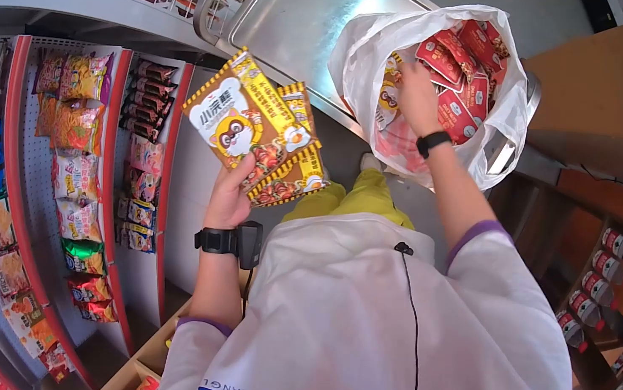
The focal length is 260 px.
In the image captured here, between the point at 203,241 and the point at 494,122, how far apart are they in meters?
0.522

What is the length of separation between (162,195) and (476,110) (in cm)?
103.9

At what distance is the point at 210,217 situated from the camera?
1.141 ft

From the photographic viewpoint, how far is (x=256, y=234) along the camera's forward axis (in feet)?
1.171

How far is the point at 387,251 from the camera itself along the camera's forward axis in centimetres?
29.1

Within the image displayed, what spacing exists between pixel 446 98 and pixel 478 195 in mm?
280

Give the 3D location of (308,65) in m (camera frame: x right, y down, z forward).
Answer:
(-0.016, -0.607, 1.108)

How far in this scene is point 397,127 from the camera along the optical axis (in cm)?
54.6

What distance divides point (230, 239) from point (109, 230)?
0.565 meters

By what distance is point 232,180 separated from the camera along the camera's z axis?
330 mm

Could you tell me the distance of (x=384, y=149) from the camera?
47.4 centimetres

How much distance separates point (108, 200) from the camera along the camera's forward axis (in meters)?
0.591

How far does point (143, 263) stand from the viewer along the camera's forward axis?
0.948 meters

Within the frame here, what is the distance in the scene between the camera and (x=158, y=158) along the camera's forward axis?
0.812m

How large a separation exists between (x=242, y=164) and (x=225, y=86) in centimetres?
10.9

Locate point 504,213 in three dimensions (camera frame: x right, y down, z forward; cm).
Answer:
(92.9, 10.2, 99.6)

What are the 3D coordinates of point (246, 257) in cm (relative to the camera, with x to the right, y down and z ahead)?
(-9.4, 9.1, 36.1)

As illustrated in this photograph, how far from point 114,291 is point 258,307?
30.59 inches
